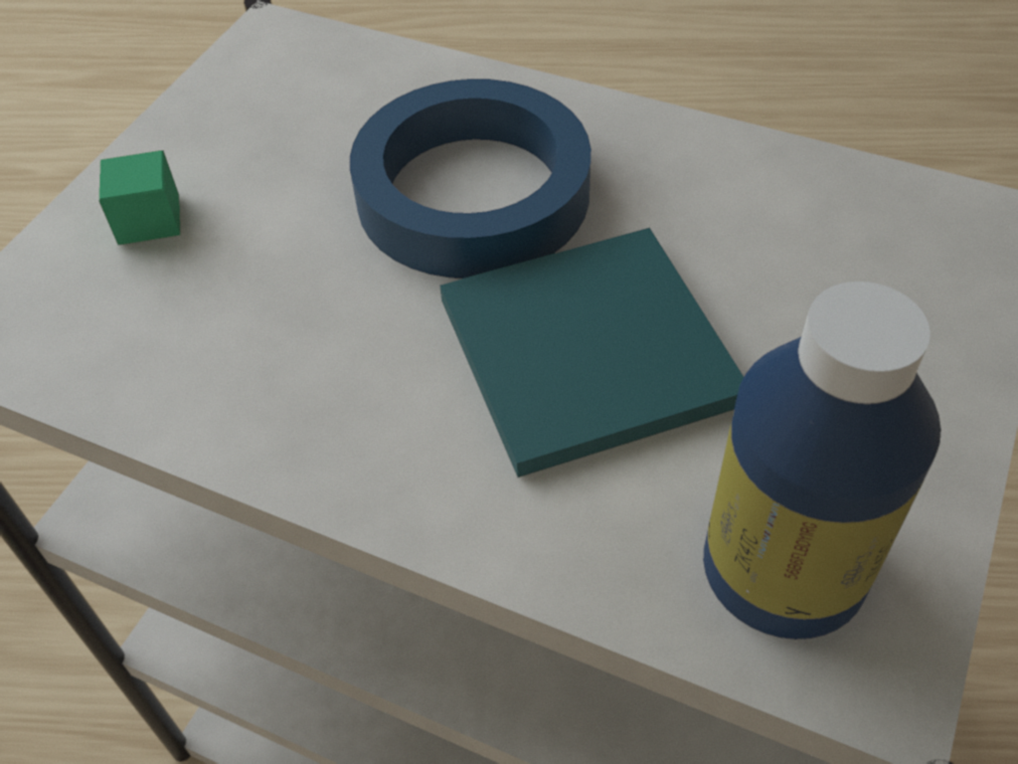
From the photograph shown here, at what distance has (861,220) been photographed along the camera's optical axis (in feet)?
1.55

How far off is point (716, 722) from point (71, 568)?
328mm

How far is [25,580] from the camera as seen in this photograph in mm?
881

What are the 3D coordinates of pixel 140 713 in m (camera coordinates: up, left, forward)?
(-0.218, 0.242, 0.715)

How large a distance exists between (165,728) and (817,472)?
592 mm

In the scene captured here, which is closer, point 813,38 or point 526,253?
point 526,253

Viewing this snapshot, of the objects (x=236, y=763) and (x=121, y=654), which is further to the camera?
(x=236, y=763)

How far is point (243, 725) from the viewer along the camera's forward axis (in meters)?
0.65

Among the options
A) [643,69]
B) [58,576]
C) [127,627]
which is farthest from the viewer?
[643,69]

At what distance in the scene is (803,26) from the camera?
132.2cm

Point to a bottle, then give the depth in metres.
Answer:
(822, 464), 0.285 metres

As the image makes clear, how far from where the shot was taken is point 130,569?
1.769 ft

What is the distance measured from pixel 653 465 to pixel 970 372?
0.432ft

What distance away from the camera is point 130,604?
86.5cm

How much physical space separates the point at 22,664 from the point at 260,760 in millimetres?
217

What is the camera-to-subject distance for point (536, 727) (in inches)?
19.04

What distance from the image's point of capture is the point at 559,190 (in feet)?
1.49

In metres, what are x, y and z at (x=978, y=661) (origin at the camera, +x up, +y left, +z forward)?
(-0.209, -0.353, 0.815)
